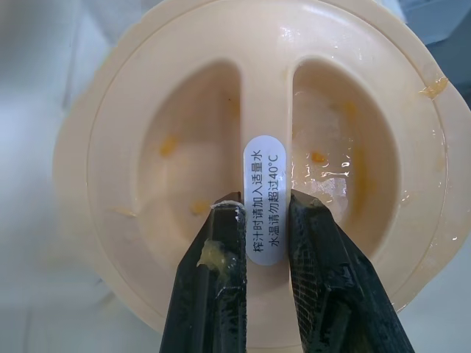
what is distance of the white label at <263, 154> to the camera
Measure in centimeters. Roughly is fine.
9cm
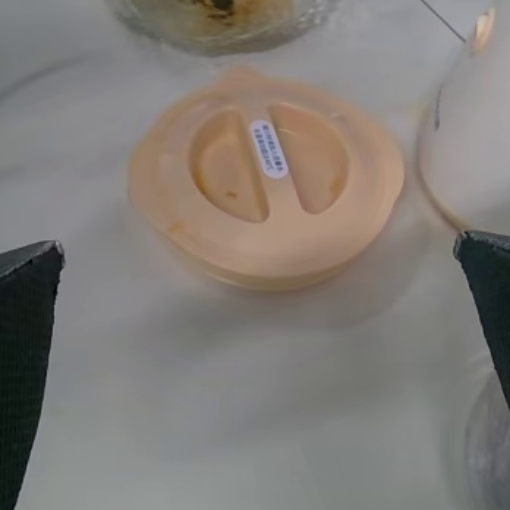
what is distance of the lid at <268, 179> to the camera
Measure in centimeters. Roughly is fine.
28cm
